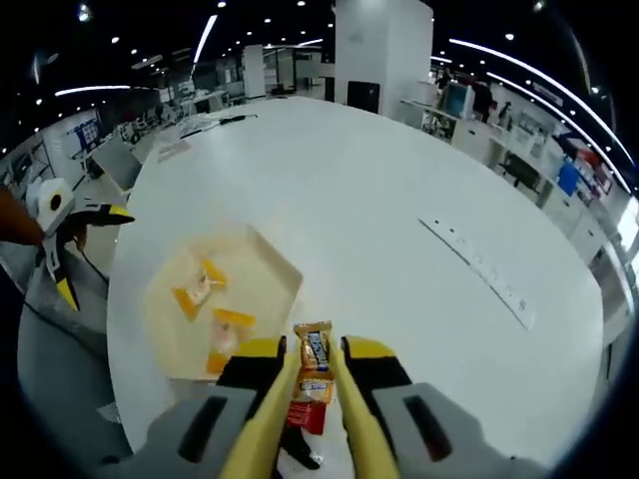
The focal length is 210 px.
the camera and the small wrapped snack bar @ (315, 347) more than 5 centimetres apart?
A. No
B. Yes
B
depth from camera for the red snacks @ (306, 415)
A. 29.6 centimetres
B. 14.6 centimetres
B
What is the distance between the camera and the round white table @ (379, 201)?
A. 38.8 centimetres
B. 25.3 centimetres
A
